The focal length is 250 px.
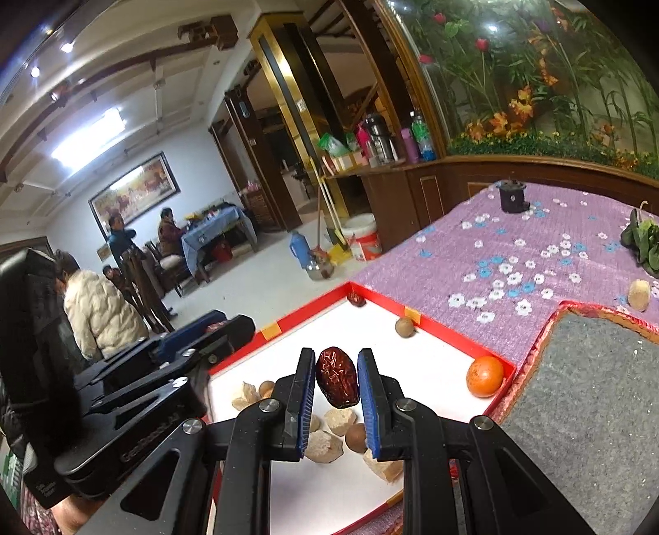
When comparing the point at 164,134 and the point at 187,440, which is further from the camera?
the point at 164,134

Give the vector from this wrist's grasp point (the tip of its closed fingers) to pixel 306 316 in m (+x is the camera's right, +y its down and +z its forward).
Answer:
(-0.036, -0.004, 0.226)

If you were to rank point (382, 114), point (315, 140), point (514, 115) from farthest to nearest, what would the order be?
1. point (315, 140)
2. point (382, 114)
3. point (514, 115)

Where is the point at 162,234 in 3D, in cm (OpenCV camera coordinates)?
(-242.2, -83.6, 299.3)

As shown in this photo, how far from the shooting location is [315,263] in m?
2.181

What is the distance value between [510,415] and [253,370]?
29.3 cm

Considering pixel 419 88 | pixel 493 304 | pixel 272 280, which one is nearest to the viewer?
pixel 493 304

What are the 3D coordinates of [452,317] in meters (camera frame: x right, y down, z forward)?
(0.146, 0.030, 0.280)

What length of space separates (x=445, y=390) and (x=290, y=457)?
7.18 inches

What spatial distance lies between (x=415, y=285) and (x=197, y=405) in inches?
13.00

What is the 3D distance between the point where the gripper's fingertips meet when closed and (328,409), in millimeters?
122

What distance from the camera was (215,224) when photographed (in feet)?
10.760

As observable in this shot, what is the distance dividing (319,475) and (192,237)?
3.608m

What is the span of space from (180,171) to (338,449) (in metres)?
5.473

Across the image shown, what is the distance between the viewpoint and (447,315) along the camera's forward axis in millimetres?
287

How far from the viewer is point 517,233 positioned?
1.208 ft

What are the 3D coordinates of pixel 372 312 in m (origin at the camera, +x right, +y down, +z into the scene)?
(0.055, 0.026, 0.337)

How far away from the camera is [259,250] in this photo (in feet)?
11.799

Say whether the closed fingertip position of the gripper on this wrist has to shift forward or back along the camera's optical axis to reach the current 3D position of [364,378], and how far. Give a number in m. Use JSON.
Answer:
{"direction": "back", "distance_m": 0.025}

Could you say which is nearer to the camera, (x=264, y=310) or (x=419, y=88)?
(x=419, y=88)

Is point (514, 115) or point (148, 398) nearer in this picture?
point (148, 398)

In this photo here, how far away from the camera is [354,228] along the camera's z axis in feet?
6.656

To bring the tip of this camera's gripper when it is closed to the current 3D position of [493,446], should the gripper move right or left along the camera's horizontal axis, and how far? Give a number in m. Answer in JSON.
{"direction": "right", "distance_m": 0.048}

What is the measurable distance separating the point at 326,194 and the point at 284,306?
1.054m

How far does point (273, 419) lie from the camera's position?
78mm

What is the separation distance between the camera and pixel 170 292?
3.731m

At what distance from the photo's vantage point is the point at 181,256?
3.231 m
